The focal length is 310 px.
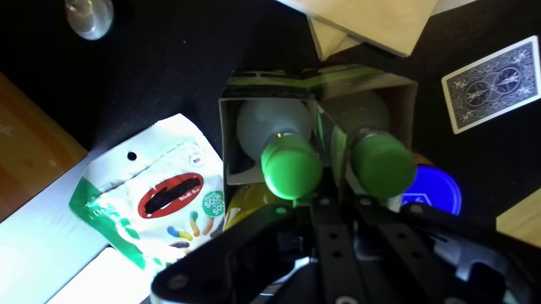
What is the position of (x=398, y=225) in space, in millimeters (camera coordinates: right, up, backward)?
(42, -24, -103)

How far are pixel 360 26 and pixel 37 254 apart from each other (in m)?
0.411

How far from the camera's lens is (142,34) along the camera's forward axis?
0.264 meters

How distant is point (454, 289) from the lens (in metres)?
0.073

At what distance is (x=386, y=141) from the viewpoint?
0.125 metres

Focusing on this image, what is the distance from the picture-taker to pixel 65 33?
0.262 meters

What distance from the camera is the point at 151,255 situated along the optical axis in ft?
1.098

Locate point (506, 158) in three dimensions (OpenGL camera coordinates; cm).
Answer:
(24.3, -0.5, -32.4)

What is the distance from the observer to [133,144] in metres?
0.297

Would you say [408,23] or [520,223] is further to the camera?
[520,223]

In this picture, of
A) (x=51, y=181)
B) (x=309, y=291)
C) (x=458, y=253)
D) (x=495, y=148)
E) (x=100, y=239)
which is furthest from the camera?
(x=100, y=239)

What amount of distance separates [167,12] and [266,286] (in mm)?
237

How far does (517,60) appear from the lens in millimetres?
284

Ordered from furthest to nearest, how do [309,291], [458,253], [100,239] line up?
1. [100,239]
2. [458,253]
3. [309,291]

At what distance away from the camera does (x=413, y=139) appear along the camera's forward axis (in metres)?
0.311

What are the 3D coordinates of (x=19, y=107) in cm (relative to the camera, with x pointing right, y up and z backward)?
(-21.0, 3.9, -25.7)

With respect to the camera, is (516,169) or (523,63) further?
(516,169)

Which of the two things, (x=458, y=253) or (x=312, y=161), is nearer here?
(x=458, y=253)

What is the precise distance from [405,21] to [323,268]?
0.245m

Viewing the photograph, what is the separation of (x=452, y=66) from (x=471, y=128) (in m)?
0.069

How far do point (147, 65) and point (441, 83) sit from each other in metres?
0.269

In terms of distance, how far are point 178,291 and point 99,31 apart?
0.232m

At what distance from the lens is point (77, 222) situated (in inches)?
13.11
